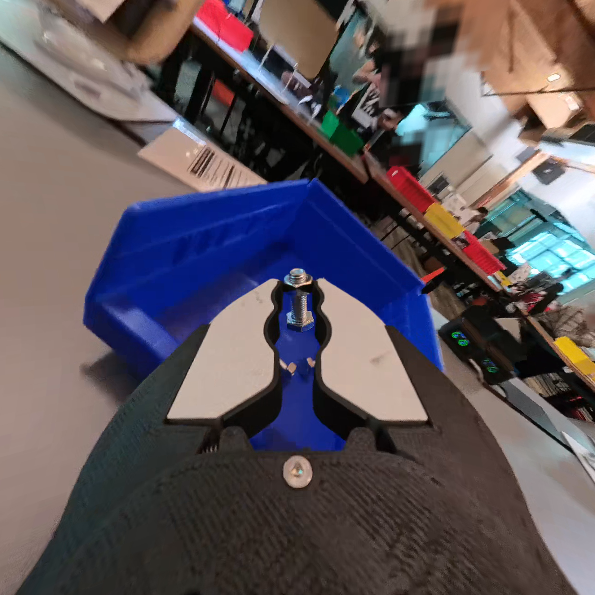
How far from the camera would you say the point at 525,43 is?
405.6 cm

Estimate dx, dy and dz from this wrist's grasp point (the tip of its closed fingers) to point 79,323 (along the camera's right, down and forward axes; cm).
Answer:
(-14.0, 2.4, 1.6)

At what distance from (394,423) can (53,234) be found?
251 mm

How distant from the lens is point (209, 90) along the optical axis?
2.25 metres

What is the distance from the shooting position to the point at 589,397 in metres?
2.29

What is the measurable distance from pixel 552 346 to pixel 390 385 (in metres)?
3.18

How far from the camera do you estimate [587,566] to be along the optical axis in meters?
0.33

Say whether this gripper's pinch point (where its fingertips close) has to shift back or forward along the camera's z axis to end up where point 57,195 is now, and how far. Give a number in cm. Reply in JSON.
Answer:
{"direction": "forward", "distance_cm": 6.2}

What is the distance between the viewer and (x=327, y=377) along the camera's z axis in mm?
75

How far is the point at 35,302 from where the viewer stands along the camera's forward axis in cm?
15.3

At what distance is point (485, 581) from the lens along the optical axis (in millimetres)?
38

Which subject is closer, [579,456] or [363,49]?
[579,456]

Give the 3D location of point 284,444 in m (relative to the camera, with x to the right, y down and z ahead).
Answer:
(-0.010, 0.112, 0.190)

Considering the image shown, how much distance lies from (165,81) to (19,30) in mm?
1628

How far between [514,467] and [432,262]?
4.56 m

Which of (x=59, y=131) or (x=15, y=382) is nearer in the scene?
(x=15, y=382)

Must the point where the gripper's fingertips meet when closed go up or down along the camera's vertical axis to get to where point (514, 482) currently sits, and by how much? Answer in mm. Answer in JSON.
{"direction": "down", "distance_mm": 46}

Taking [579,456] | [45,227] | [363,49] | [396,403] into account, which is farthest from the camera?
[363,49]

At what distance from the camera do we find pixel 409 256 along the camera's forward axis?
4334 millimetres

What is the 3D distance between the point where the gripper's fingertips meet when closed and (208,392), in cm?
8.6

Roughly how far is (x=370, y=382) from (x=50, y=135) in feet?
1.17

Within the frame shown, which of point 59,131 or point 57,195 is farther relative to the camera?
point 59,131

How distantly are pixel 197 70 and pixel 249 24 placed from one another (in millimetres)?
613

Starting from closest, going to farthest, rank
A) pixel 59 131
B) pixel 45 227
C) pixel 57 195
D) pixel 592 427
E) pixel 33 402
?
pixel 33 402 < pixel 45 227 < pixel 57 195 < pixel 59 131 < pixel 592 427

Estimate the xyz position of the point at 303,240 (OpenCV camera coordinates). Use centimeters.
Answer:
(0.9, -8.4, 37.0)

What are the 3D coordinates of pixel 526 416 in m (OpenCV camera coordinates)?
(0.505, 0.264, 0.551)

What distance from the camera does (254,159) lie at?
6.310 ft
